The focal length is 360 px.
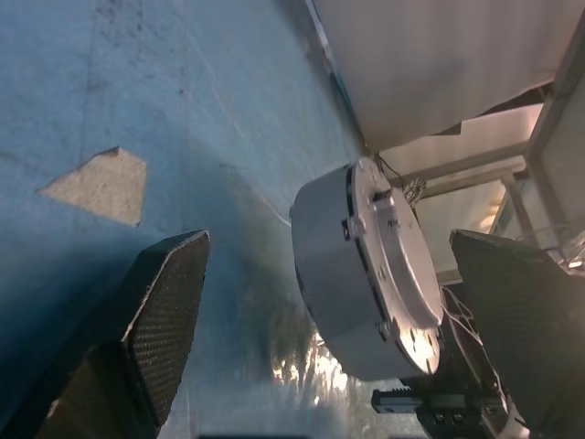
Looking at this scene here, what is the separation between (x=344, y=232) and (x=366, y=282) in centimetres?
1.8

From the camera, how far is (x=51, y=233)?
83 millimetres

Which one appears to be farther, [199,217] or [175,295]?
[199,217]

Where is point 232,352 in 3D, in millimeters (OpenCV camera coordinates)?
(-23, 49, 135)

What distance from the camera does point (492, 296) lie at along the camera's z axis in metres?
0.088

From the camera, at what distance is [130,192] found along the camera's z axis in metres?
0.110

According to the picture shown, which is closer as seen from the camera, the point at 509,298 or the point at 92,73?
the point at 509,298

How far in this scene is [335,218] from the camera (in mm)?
126

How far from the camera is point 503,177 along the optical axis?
974 mm

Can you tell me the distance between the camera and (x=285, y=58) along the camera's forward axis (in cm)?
36.4

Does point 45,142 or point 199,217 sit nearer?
point 45,142

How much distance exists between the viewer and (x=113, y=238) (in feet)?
0.325

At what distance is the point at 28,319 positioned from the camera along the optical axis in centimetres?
7.3

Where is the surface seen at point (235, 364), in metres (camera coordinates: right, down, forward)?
(-0.022, 0.054, 0.135)

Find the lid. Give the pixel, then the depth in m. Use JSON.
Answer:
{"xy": [396, 260], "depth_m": 0.125}

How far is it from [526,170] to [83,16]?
1.066m

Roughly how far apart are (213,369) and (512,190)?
1058 mm

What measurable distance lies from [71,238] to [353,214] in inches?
3.25
